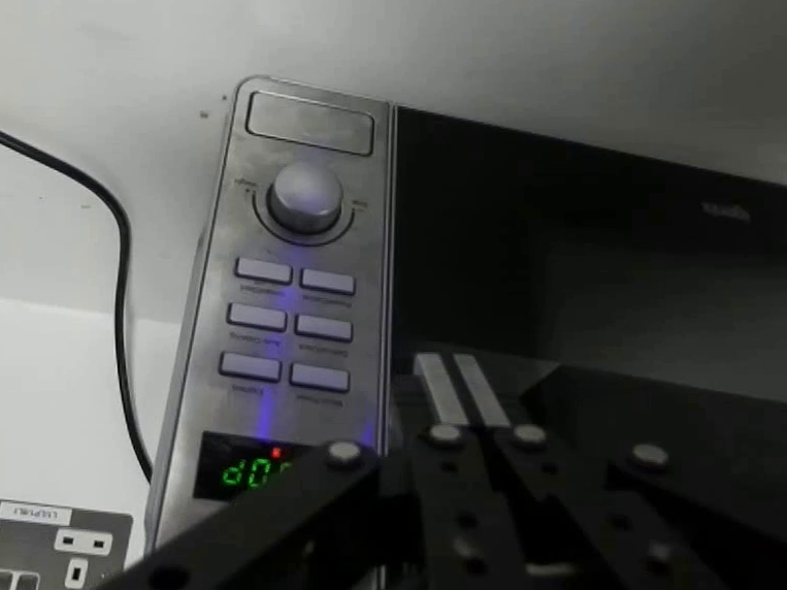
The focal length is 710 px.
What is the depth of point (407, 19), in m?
0.324
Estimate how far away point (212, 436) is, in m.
0.252
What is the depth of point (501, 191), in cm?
33.6
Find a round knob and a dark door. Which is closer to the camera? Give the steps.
Round knob: pixel (304, 196), depth ≈ 29.6 cm
Dark door: pixel (638, 285), depth ≈ 32.7 cm
Compare the depths: 29.6 < 32.7
Closer: round knob
